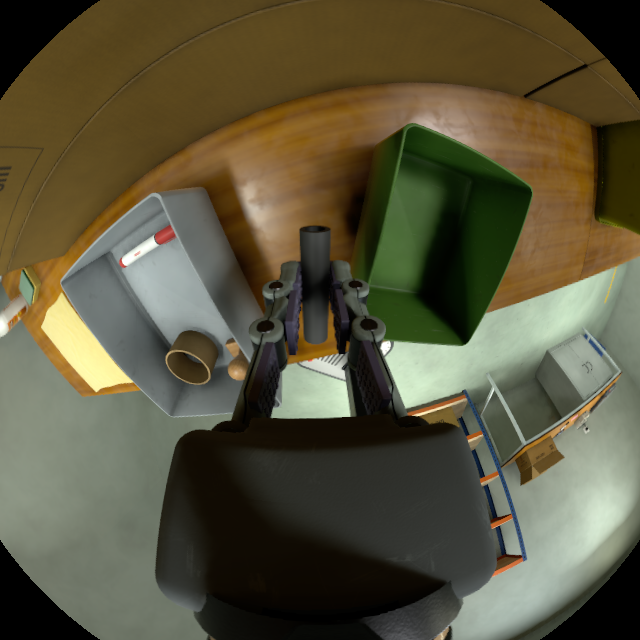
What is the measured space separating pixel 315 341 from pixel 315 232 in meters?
0.077

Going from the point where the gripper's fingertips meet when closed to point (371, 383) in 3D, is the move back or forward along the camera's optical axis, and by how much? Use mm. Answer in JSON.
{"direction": "back", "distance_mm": 57}

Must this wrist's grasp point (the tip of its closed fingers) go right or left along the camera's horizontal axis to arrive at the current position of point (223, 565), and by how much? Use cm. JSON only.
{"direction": "left", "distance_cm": 1.5}

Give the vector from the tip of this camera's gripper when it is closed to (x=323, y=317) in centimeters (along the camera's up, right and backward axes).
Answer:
(-1.6, 0.5, -1.7)

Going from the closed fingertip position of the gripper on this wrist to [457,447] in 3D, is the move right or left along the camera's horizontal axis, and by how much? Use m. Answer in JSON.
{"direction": "right", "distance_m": 0.035}

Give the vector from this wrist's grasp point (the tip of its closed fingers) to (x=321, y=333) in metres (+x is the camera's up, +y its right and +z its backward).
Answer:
(-0.027, 0.004, -0.024)

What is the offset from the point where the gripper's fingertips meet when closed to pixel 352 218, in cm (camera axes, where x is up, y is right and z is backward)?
(10.3, 4.1, -12.0)

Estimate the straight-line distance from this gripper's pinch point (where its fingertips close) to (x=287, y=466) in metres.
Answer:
0.108

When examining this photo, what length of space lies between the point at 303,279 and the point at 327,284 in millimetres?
15

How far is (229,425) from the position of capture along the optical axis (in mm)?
62

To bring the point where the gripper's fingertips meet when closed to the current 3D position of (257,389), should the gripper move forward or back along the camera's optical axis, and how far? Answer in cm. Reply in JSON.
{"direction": "back", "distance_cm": 6.5}

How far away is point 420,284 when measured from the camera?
311 mm

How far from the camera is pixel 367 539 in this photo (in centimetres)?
3.0

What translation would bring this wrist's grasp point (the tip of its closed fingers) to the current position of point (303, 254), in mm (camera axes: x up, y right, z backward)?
(20, -7, 9)

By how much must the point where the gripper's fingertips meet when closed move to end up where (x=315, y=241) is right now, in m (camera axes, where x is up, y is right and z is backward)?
(0.025, 0.000, 0.016)

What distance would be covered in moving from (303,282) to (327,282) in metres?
0.015

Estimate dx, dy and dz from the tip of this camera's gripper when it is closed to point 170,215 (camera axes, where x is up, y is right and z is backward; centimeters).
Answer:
(6.8, -12.0, -1.2)

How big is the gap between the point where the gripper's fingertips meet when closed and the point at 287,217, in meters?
0.160

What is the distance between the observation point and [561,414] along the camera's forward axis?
57.04 inches

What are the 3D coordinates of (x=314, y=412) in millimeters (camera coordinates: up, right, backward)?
(-839, -50, -2011)
